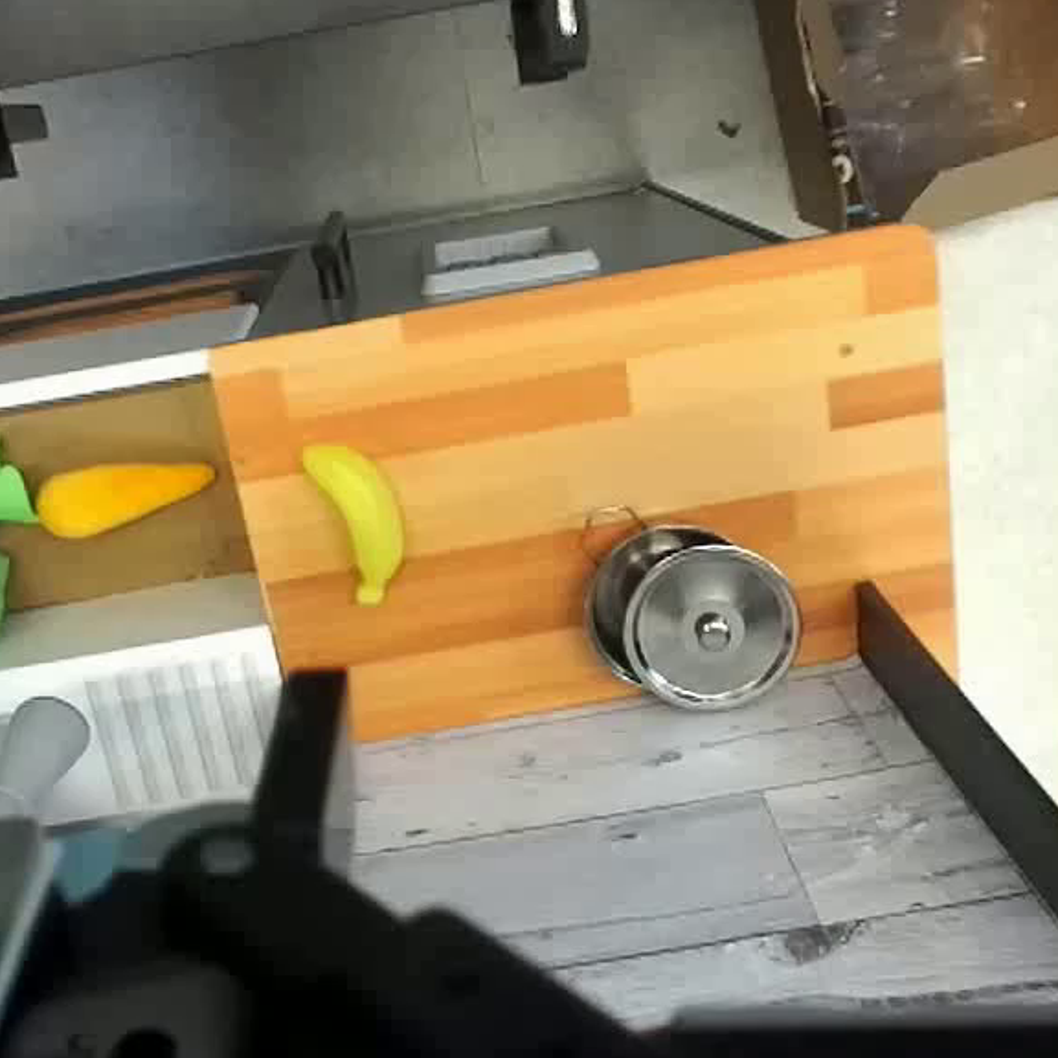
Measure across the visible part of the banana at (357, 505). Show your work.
Actual size ≈ 8.2 cm
Endpoints: (334, 447), (390, 585)
Size in pixels = √((390 - 334)² + (585 - 447)²) = 149 px
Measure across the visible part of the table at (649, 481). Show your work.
Actual size ≈ 39.7 cm
Endpoints: (243, 527), (946, 448)
Size in pixels = √((946 - 243)² + (527 - 448)²) = 707 px
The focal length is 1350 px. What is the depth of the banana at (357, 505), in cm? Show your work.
Distance = focal length × actual size / size in pixels = 1350 × 8.2 / 149 = 74.3 cm
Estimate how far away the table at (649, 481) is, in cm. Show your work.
Distance = focal length × actual size / size in pixels = 1350 × 39.7 / 707 = 75.8 cm
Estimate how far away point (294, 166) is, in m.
1.256
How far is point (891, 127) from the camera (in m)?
1.169
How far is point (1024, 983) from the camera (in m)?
0.522
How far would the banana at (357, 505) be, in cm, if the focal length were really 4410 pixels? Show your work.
Distance = focal length × actual size / size in pixels = 4410 × 8.2 / 149 = 242.7 cm
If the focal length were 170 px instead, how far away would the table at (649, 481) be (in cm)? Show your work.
Distance = focal length × actual size / size in pixels = 170 × 39.7 / 707 = 9.5 cm
